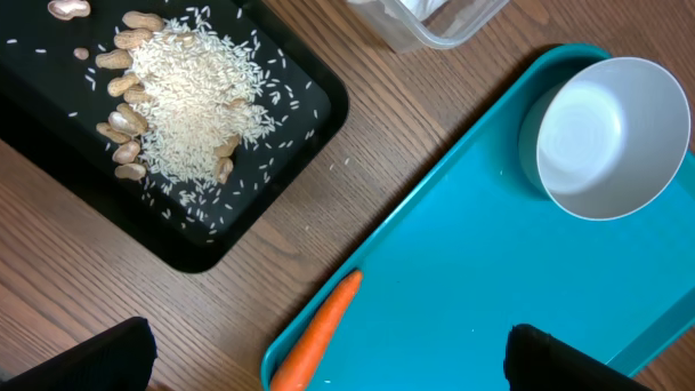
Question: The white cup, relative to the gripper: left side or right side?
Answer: right

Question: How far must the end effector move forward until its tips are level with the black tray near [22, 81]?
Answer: about 217 millimeters

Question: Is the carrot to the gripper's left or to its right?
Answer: left

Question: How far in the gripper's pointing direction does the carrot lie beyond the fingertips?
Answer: about 152 millimeters

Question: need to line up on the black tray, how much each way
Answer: left 231 millimeters, then up 35 millimeters

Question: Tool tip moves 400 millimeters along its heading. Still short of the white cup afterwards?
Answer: nope

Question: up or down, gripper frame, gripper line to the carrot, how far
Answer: down 202 millimeters

